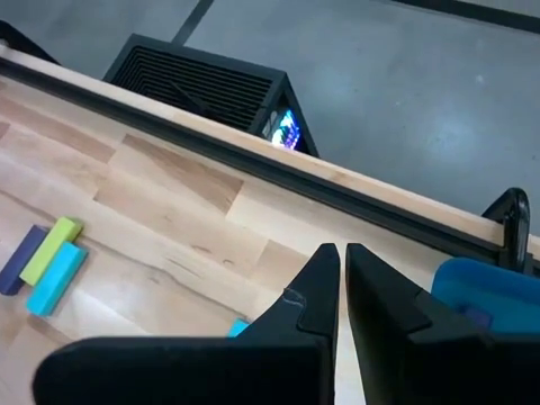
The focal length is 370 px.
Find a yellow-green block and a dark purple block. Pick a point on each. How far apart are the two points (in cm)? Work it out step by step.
Yellow-green block: at (65, 230), depth: about 39.6 cm
Dark purple block: at (8, 281), depth: about 38.8 cm
Gap in the image plane: about 7.9 cm
Depth gap = 39.6 - 38.8 = 0.8 cm
Distance = sqrt(gap in the image plane^2 + depth gap^2) = sqrt(7.9^2 + 0.8^2) = 7.9 cm
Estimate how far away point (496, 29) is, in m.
1.358
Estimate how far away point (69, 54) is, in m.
1.765
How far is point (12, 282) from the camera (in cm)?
38.7
